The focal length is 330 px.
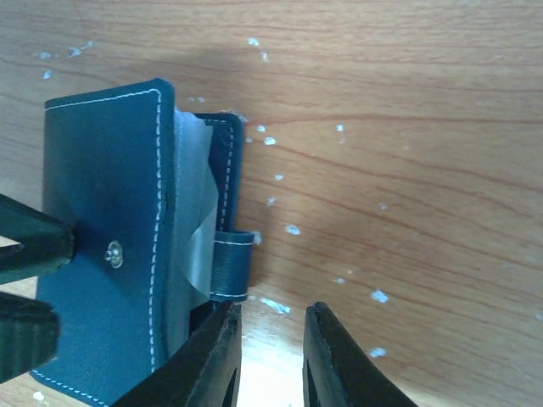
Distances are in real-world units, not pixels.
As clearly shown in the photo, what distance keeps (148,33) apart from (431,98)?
0.108 meters

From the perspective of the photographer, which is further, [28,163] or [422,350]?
[28,163]

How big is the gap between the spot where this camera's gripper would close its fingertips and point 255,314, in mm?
23

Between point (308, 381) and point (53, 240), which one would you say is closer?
point (308, 381)

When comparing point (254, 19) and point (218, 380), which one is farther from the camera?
point (254, 19)

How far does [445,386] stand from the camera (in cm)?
9.9

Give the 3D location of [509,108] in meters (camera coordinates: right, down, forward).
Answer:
(0.069, -0.027, 0.095)

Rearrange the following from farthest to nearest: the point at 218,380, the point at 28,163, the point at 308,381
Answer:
the point at 28,163
the point at 308,381
the point at 218,380

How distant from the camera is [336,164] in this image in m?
0.109

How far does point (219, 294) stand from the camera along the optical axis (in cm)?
10.6

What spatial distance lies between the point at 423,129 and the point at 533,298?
5.7cm

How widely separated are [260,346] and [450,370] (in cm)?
6.0

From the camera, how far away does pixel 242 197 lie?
4.65 inches

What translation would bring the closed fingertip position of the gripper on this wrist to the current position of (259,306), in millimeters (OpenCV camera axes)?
(-6, 4, 20)

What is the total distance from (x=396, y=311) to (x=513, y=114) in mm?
67

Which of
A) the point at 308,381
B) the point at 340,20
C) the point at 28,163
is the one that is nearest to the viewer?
the point at 308,381

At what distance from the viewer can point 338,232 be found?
0.108 m

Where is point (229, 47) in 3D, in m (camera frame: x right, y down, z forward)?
(-0.015, -0.057, 0.121)

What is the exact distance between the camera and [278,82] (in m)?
0.115

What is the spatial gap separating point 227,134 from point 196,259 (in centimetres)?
4.4

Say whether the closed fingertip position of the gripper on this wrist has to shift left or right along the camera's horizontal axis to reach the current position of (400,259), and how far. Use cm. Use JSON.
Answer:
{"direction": "right", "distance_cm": 3.9}

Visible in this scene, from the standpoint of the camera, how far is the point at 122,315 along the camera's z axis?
0.102 meters

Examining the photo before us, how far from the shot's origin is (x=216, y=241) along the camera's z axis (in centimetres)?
10.6

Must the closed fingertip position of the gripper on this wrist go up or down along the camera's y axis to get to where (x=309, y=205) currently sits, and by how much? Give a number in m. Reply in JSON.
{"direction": "up", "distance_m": 0.031}

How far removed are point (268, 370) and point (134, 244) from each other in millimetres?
63

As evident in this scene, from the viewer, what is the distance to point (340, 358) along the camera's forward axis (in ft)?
0.199

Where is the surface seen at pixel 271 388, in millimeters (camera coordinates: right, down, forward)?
(0, 65, 114)
